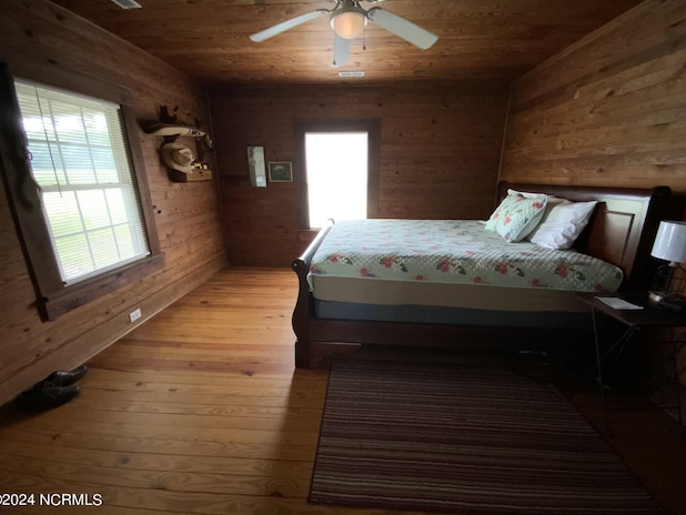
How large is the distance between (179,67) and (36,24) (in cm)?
138

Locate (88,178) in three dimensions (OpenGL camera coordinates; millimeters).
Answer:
(-1919, 597, -2228)

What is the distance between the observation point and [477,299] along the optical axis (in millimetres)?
1883

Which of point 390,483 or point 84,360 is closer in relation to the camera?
point 390,483

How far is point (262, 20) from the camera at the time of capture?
7.07 ft

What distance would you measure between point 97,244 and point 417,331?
2524mm

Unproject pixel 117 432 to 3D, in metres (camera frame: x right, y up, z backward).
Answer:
(-1.21, -0.94, -1.58)

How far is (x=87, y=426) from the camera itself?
63.5 inches

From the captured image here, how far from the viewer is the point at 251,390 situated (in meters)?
1.89

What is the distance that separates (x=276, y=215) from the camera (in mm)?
4192

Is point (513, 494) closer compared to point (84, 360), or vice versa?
point (513, 494)

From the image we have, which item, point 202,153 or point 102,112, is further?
point 202,153

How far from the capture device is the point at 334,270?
1938mm

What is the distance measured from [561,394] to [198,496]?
80.8 inches

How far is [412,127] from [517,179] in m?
1.42

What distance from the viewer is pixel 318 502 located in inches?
48.6

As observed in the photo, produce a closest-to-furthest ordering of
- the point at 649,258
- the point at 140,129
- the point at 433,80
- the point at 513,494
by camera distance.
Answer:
the point at 513,494
the point at 649,258
the point at 140,129
the point at 433,80

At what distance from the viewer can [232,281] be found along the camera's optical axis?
3.76 meters

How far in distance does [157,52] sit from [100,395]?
115 inches

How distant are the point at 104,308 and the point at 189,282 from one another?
1.12 m

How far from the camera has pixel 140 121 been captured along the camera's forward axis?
270 centimetres

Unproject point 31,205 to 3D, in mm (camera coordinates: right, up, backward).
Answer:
(-1906, 315, -1812)

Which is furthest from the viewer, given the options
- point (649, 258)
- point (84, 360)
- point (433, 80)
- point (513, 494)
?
point (433, 80)
